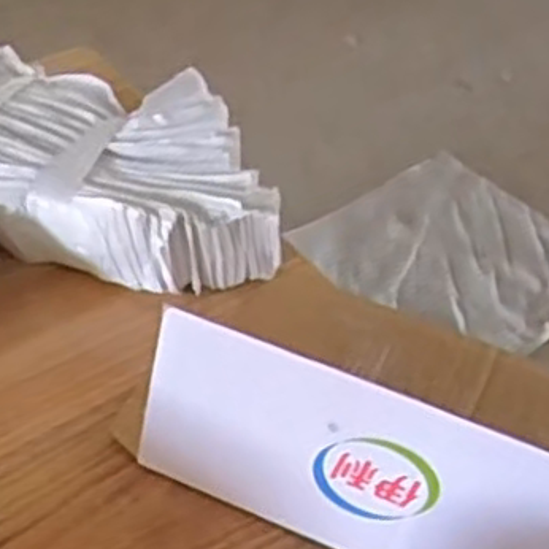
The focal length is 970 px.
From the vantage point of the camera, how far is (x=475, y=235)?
1649mm

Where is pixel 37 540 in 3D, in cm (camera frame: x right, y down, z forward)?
(-16.2, 18.1, 64.0)

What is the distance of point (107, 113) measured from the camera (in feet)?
2.803

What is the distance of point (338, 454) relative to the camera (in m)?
0.623

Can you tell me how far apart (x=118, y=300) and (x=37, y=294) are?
65 millimetres

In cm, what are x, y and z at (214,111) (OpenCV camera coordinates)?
(-5.1, -13.7, 85.7)

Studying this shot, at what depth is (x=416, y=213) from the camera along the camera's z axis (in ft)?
5.493

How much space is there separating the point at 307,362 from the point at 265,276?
8.80 inches

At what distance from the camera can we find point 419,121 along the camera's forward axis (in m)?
1.862

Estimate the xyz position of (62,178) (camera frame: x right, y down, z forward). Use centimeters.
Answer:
(-16.8, -7.4, 78.3)

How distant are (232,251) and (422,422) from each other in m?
0.259

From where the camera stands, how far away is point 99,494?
66.9 centimetres

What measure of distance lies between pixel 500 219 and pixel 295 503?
114.4 centimetres

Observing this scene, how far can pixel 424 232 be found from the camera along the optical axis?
64.60 inches

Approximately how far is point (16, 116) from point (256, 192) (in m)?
0.221

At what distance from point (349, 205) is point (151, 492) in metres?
1.059

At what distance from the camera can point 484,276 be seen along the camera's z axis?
1572 mm

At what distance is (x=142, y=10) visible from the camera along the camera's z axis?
208.3 centimetres
